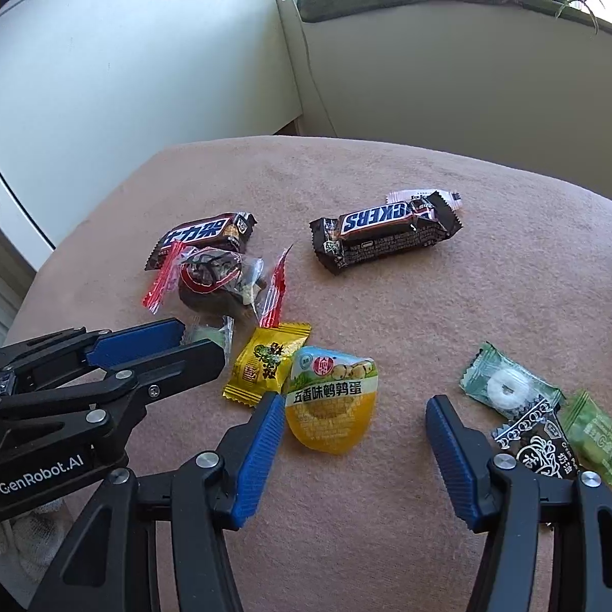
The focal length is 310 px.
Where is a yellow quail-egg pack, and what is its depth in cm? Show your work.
Position in the image: (331, 406)
Edges: (317, 450), (338, 351)
Size in pixels = √((338 − 317)² + (450 − 351)²) = 101 px
Actual size ≈ 4.0 cm
Depth = focal length × actual size / size in pixels = 310 × 4.0 / 101 = 12.3 cm
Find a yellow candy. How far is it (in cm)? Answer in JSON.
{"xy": [269, 363], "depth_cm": 13.3}
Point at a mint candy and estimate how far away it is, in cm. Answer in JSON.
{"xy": [508, 388], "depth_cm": 11.6}
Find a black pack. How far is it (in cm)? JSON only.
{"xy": [543, 447], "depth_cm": 9.4}
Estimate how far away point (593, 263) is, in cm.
14.6
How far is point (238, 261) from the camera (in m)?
0.148
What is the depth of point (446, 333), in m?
0.139
